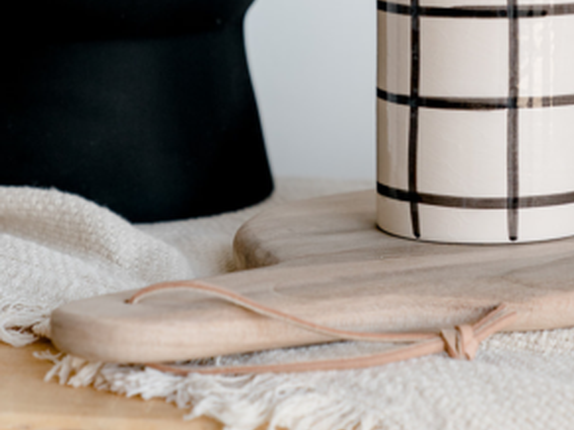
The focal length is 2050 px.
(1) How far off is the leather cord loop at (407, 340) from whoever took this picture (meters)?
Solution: ~0.656 meters
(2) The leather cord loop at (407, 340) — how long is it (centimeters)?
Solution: ~11.9 centimeters
